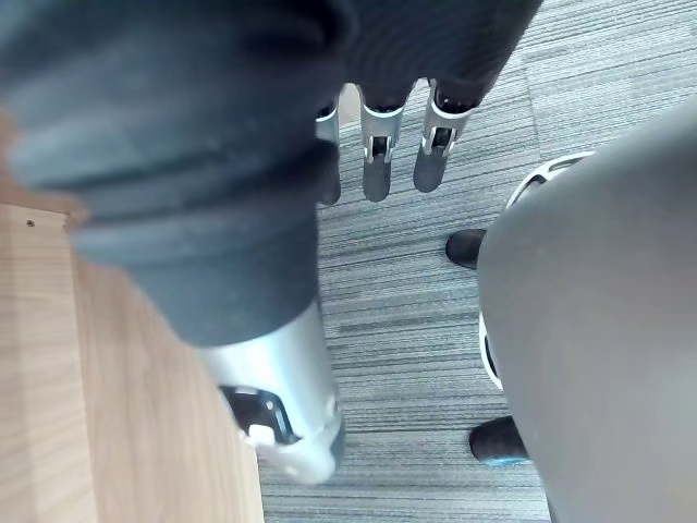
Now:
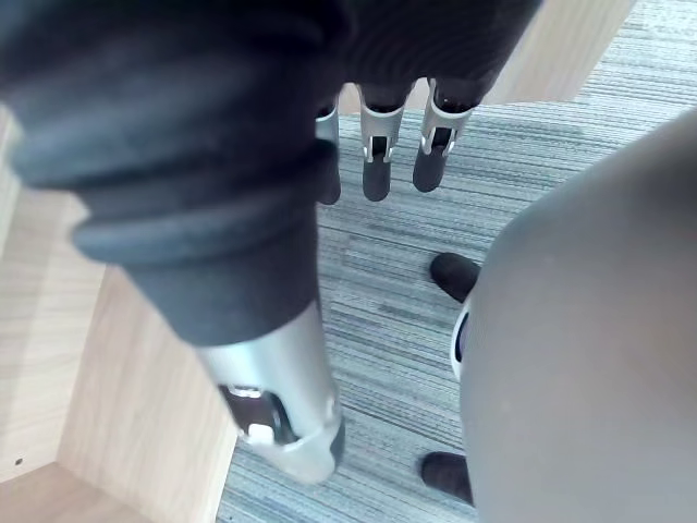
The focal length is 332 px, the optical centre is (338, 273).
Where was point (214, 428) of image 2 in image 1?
[234, 504]
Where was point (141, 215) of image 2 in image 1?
on the gripper
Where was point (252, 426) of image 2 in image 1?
on the gripper
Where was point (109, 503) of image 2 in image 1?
out of view
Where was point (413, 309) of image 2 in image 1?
[368, 320]
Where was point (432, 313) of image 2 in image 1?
[386, 316]
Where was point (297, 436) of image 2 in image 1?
on the gripper
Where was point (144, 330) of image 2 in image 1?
[137, 439]
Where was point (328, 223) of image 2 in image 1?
hidden
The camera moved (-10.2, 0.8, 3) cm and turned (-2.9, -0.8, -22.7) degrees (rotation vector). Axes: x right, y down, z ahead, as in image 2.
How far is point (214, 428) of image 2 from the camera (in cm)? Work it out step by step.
In image 1: (234, 504)
Lens distortion: small
Corrected for the turn = (234, 504) rotated by (2.9, 0.8, 22.7) degrees = (167, 425)
Shift in x = 167 - 214 = -47 px
Pixels from centre = 167 - 338 = -171 px
Depth = (focal length * move right - pixels from centre * move ahead) / shift = (332 * (-10.2) - (-171) * 3) / (-47) = (-3386.4 - (-513)) / (-47) = -2873.4 / (-47) = 61.1 cm
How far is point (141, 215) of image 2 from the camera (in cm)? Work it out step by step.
In image 1: it moves with the camera, so can't triangulate
Estimated depth: about 4.5 cm
